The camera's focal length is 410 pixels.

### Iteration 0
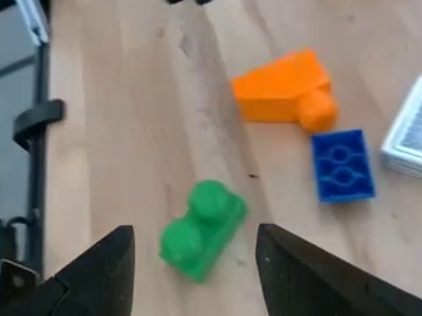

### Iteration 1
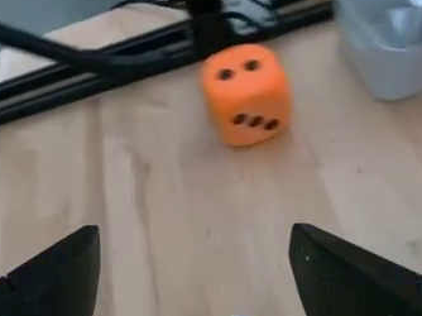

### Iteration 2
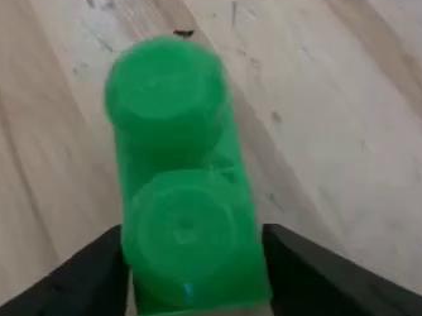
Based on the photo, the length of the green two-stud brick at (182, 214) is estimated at 2.3 inches.
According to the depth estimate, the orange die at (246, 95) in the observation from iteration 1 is 15.9 inches from the camera.
